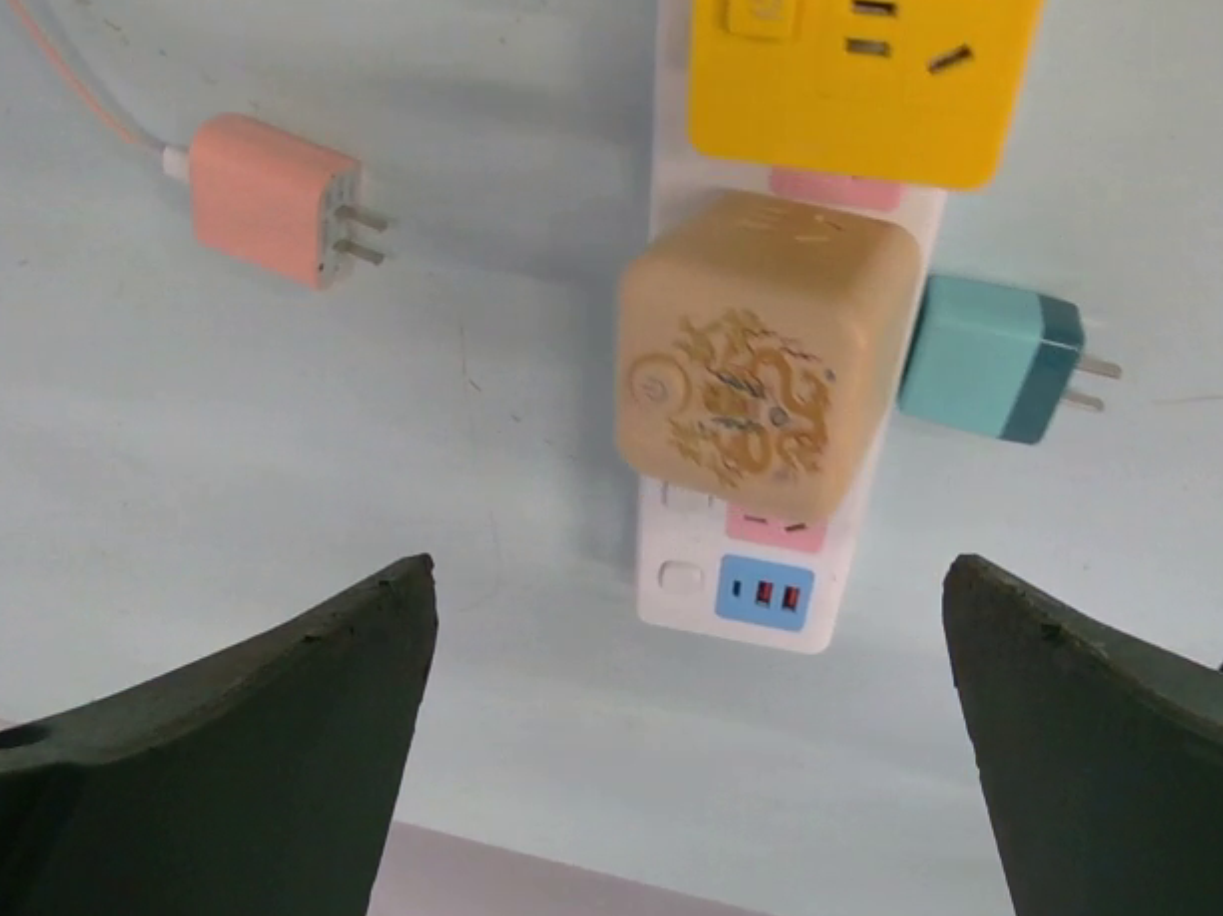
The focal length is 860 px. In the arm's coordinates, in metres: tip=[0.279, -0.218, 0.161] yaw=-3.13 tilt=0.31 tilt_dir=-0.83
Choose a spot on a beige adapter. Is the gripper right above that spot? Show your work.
Beige adapter: pixel (771, 288)
Going straight down, the gripper lands at: (739, 413)
Offset right in the image ≈ 0.005 m
Offset up in the image ≈ 0.029 m
Image right, in the arm's axes = (cos(yaw), sin(yaw)) = (cos(-3.13), sin(-3.13)) = (-1.000, -0.012)
Image up, in the arm's axes = (-sin(yaw), cos(yaw)) = (0.012, -1.000)
Move = offset right × image right + offset up × image up = 0.005 × (-1.000, -0.012) + 0.029 × (0.012, -1.000) = (-0.005, -0.029) m
New position = tip + move = (0.279, -0.218) + (-0.005, -0.029) = (0.274, -0.247) m
Distance to move = √((-0.005)² + (-0.029)²) = 0.029 m
Lined up (within 0.02 m)? 0.029 ≥ 0.02, so no
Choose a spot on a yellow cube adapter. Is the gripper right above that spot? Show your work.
Yellow cube adapter: pixel (852, 82)
Going straight down, the gripper lands at: (739, 413)
Offset right in the image ≈ 0.018 m
Offset up in the image ≈ 0.068 m
Image right, in the arm's axes = (cos(yaw), sin(yaw)) = (cos(-3.13), sin(-3.13)) = (-1.000, -0.012)
Image up, in the arm's axes = (-sin(yaw), cos(yaw)) = (0.012, -1.000)
Move = offset right × image right + offset up × image up = 0.018 × (-1.000, -0.012) + 0.068 × (0.012, -1.000) = (-0.017, -0.068) m
New position = tip + move = (0.279, -0.218) + (-0.017, -0.068) = (0.262, -0.286) m
Distance to move = √((-0.017)² + (-0.068)²) = 0.070 m
Lined up (within 0.02 m)? 0.070 ≥ 0.02, so no
